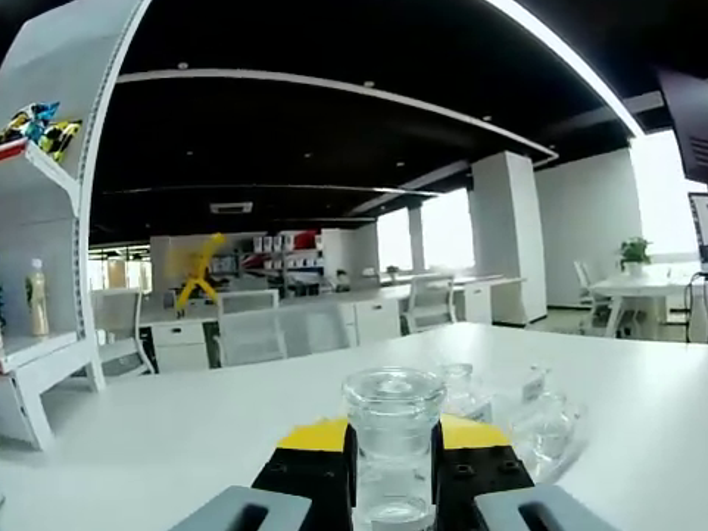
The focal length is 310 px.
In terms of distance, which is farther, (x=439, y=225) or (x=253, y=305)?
(x=439, y=225)

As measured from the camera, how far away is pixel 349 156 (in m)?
4.460

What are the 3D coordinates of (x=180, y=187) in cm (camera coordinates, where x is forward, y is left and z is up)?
(449.4, 292.4, 126.9)

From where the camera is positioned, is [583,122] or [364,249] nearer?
[583,122]

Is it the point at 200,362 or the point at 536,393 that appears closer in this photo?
the point at 536,393

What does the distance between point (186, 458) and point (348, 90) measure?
301.5cm

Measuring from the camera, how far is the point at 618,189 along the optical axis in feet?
11.193

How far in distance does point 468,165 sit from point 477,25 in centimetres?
312.8

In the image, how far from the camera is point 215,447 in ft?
1.346

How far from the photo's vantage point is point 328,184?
17.832 ft

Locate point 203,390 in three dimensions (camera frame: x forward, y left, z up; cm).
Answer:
(67.8, 38.8, -31.0)

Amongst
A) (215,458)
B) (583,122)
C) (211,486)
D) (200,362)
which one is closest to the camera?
(211,486)

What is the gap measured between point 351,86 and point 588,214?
4170mm

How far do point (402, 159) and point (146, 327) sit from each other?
4180 millimetres

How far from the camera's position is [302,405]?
0.593m

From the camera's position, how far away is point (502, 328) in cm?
104.9

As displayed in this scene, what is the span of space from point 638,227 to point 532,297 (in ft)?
6.908

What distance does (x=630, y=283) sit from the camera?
1.599 m

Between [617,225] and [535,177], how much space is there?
1849 millimetres

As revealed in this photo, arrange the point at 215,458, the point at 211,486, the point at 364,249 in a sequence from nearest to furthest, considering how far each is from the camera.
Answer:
1. the point at 211,486
2. the point at 215,458
3. the point at 364,249

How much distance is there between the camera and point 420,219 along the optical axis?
5.639m

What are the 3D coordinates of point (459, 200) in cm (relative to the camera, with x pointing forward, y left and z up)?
(532.6, -190.1, 118.2)

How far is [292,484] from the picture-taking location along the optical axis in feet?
0.219
